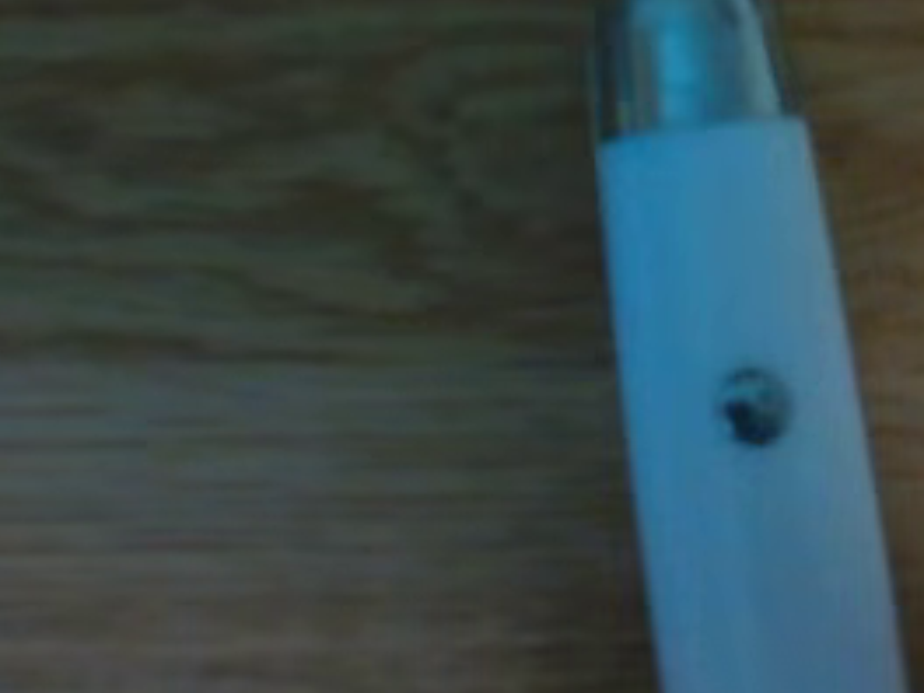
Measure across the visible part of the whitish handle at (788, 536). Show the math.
True span ≈ 1.5 cm
Opposite edges: (647, 556), (875, 524)
Span in pixels = √((875 − 647)² + (556 − 524)²) = 230 px
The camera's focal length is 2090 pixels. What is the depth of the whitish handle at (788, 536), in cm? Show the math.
Distance from the camera = focal length × true span ÷ span in pixels = 2090 × 1.5 ÷ 230 = 13.6 cm
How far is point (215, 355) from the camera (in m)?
0.16
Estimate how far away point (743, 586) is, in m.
0.14
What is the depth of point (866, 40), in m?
0.16
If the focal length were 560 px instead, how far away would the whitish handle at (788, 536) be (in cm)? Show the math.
Distance from the camera = focal length × true span ÷ span in pixels = 560 × 1.5 ÷ 230 = 3.7 cm
